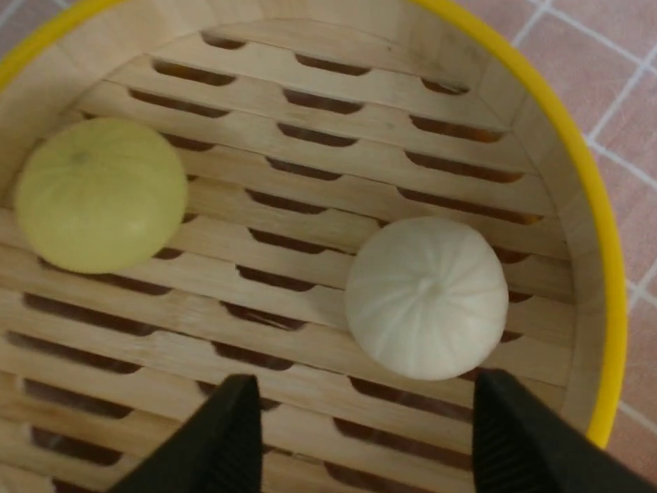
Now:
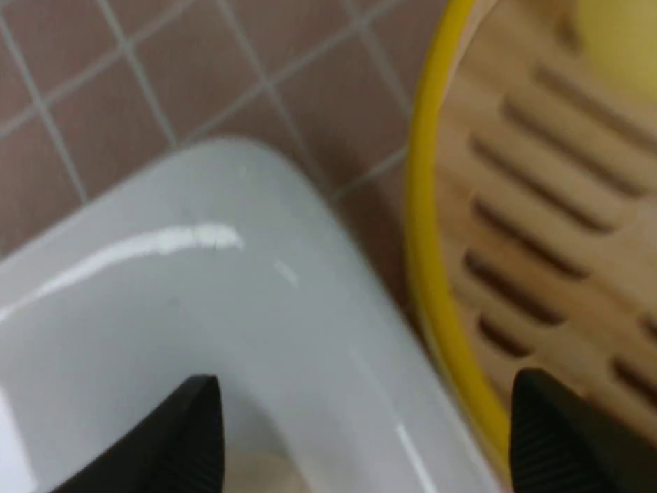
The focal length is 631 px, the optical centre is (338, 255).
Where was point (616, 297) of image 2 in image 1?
[159, 418]
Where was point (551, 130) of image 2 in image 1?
[64, 301]
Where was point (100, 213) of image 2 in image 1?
out of view
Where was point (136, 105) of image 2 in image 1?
out of view
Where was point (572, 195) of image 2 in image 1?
[100, 348]
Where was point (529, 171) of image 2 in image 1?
[58, 340]
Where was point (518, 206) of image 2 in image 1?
[58, 373]
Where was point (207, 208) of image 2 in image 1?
out of view
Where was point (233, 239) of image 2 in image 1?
out of view
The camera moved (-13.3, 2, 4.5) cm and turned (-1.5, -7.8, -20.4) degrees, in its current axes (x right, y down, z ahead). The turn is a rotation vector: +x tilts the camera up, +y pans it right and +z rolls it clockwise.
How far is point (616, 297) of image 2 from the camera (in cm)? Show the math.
Same point in image 1: (159, 418)
Lens distortion: small
Without the rotation = (159, 418) rotated by (1.5, 7.8, 20.4) degrees = (207, 341)
Parallax in x = 207 − 616 = -409 px
Pixels from centre = 207 − 338 = -131 px
Depth = (focal length × move right − pixels from centre × move ahead) ÷ parallax = (631 × (-13.3) − (-131) × 4.5) ÷ (-409) = (-8392.3 − (-589.5)) ÷ (-409) = -7802.8 ÷ (-409) = 19.1 cm
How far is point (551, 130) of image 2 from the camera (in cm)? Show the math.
Same point in image 1: (64, 301)
Lens distortion: small
Without the rotation = (64, 301) rotated by (1.5, 7.8, 20.4) degrees = (163, 204)
Parallax in x = 163 − 551 = -388 px
Pixels from centre = 163 − 338 = -175 px
Depth = (focal length × move right − pixels from centre × move ahead) ÷ parallax = (631 × (-13.3) − (-175) × 4.5) ÷ (-388) = (-8392.3 − (-787.5)) ÷ (-388) = -7604.8 ÷ (-388) = 19.6 cm
